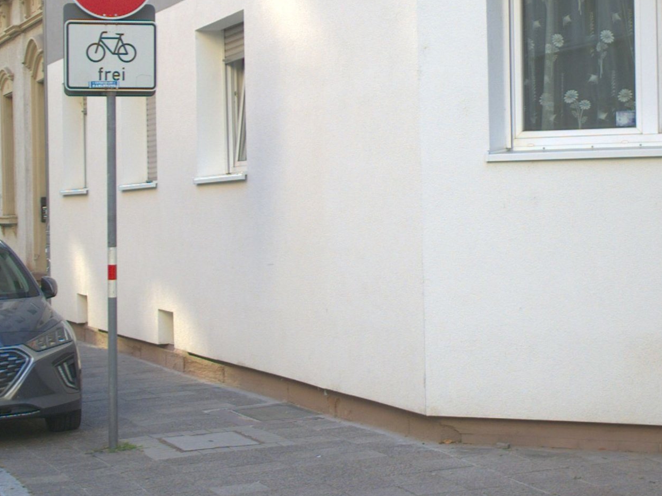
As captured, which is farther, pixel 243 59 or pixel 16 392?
pixel 243 59

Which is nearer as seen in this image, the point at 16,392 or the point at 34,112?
the point at 16,392

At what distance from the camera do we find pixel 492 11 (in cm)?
1081

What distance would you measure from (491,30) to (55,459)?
404cm

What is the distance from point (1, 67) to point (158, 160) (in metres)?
11.2

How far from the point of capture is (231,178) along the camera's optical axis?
16.2 meters

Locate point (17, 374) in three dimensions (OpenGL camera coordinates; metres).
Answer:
(-2.13, -0.85, -12.37)

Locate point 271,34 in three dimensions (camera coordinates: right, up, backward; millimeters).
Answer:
(-466, 1678, -14334)

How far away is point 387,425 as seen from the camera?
40.3 ft

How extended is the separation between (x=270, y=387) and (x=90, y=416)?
2.30 meters

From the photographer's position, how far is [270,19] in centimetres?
1436

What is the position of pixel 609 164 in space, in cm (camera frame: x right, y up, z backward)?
(160, 48, -1048)

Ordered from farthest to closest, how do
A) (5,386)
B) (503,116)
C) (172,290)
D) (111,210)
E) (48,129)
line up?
(48,129) → (111,210) → (172,290) → (5,386) → (503,116)

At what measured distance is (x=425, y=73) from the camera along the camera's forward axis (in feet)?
36.5

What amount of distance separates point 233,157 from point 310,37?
9.88 feet

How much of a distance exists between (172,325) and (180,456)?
6217 mm

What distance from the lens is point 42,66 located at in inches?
997

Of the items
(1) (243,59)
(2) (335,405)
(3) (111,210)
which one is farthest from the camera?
(3) (111,210)

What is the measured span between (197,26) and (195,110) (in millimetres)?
760

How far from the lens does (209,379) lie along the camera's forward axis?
16724 mm

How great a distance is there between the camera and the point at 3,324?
1268 centimetres

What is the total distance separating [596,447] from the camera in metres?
10.7
